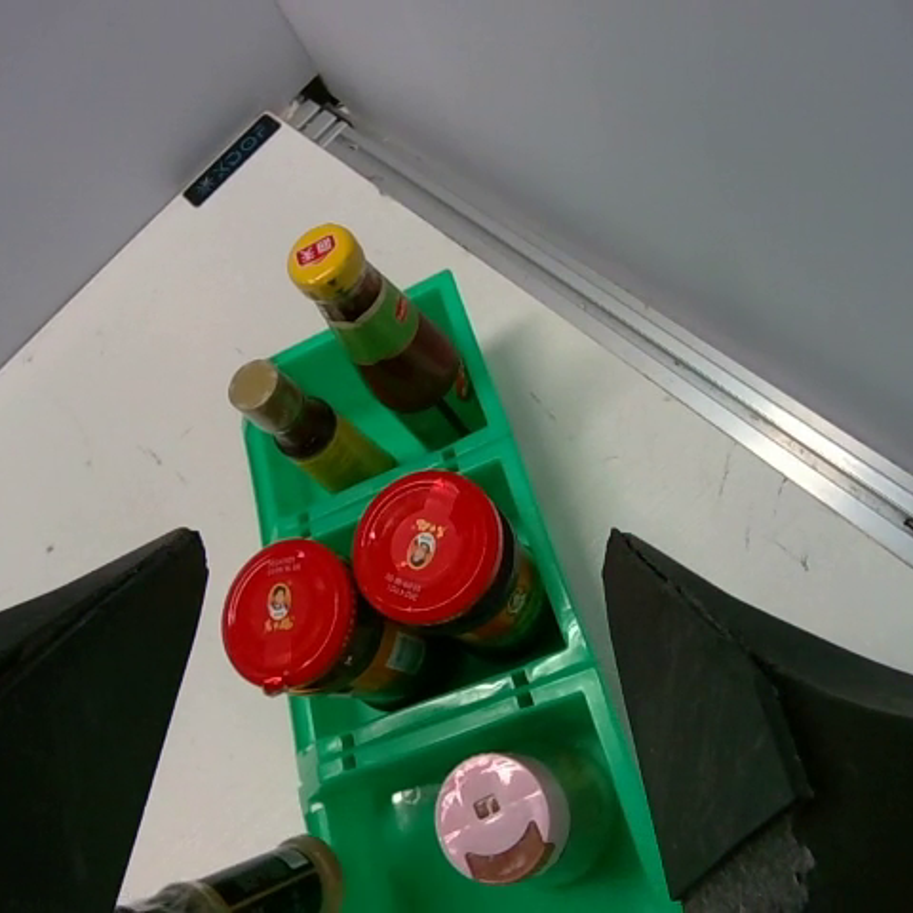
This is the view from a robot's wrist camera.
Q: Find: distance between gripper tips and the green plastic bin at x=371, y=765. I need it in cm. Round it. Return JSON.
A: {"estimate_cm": 23}
